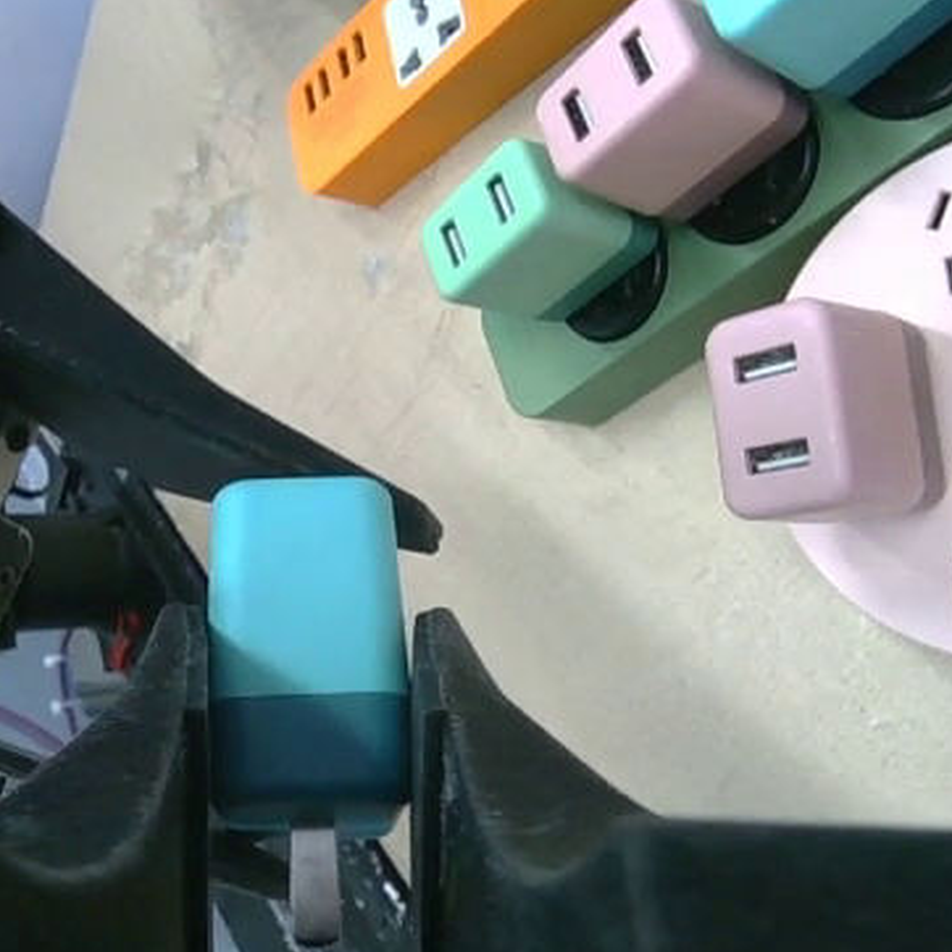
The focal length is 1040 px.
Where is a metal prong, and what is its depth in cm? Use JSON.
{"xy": [316, 895], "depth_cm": 12.3}
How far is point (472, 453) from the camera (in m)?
0.365
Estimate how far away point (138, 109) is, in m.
0.575
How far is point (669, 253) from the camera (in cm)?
26.5
